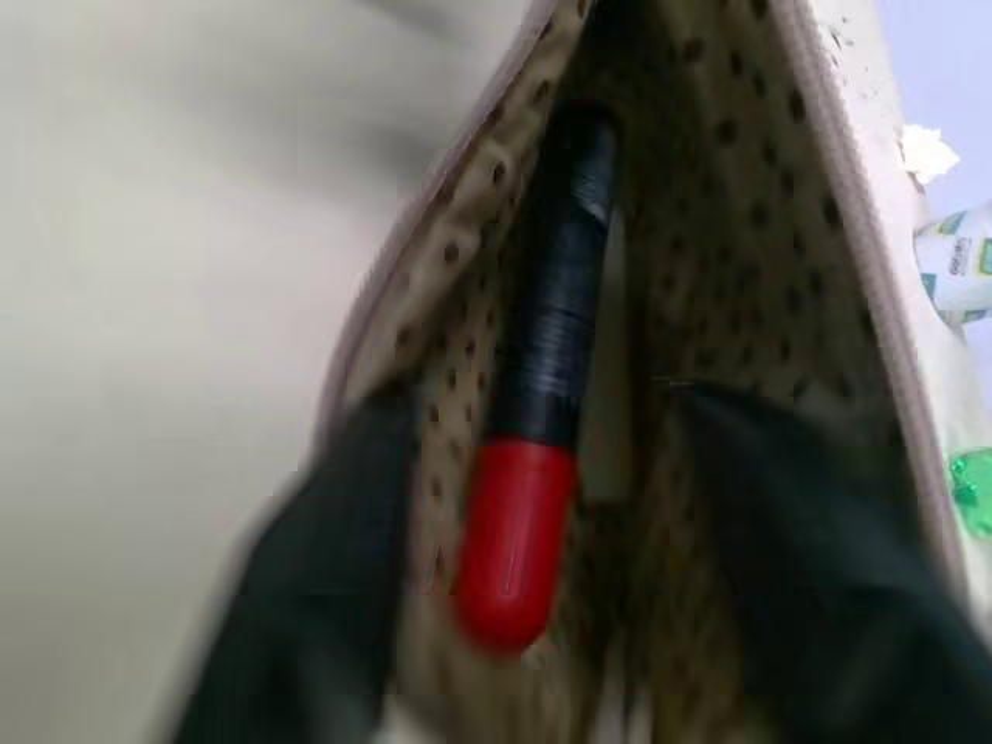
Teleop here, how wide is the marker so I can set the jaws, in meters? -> Around 0.022 metres.
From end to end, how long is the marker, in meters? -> Around 0.125 metres.
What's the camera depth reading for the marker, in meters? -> Around 0.143 metres.
